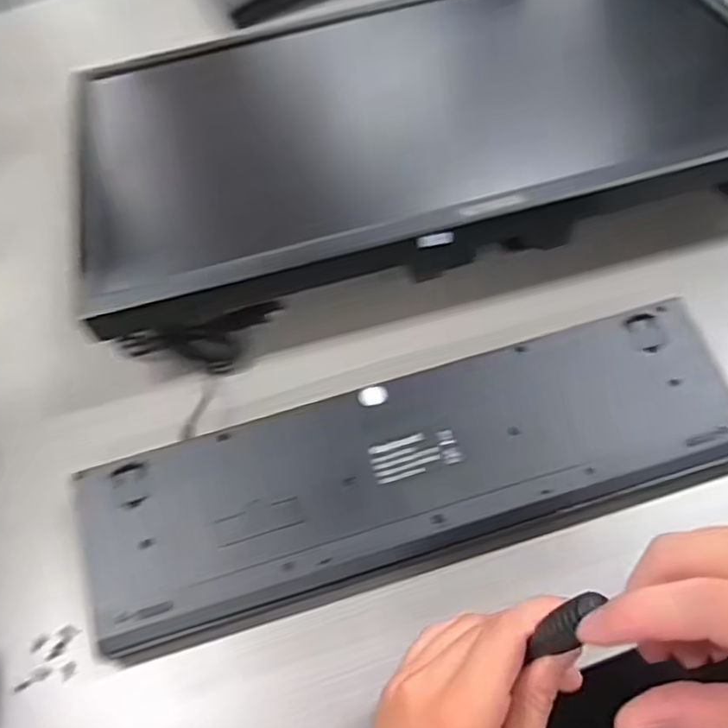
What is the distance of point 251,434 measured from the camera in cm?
43.3

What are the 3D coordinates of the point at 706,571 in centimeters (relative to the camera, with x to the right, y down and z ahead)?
(11.2, 6.8, 20.3)

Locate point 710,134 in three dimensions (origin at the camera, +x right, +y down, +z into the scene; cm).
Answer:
(60.5, -38.6, 121.5)

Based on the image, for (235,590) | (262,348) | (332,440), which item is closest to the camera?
(235,590)

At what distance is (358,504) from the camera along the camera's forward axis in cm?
40.8

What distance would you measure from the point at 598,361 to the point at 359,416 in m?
0.165

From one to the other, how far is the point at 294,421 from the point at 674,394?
9.88 inches

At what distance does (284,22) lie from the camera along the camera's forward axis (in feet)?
2.531

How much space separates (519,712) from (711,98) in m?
1.195

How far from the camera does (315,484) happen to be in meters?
0.416

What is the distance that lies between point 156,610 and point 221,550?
51mm

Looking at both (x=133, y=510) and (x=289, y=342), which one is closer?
(x=133, y=510)

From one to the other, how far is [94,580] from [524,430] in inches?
11.05

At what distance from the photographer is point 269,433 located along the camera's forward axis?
0.432 metres

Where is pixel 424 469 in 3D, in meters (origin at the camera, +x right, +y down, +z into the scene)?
(0.039, 0.069, 0.416)

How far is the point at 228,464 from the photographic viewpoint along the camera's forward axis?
0.426 meters

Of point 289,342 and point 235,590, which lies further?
point 289,342

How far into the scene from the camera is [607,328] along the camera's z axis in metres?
0.461

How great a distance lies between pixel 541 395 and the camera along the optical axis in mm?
433

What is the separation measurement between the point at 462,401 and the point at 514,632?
7.65 inches

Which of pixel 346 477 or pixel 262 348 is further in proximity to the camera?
pixel 262 348

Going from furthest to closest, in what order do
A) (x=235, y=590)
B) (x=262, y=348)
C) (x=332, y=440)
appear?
(x=262, y=348), (x=332, y=440), (x=235, y=590)

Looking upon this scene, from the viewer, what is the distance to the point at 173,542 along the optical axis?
0.402 meters
